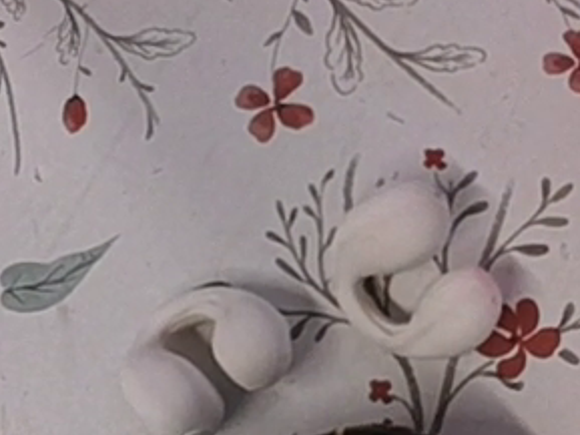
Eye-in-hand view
What's the distance from my viewpoint to the point at column 201, row 111, in centimetres? 12.5 cm or so.
Find the distance between the point at column 402, row 83 and the camera. Give it in centimetres. Approximately 11.7 cm.
Depth comparison between the point at column 99, row 65 and the point at column 388, row 367: which is farther? That's the point at column 99, row 65.
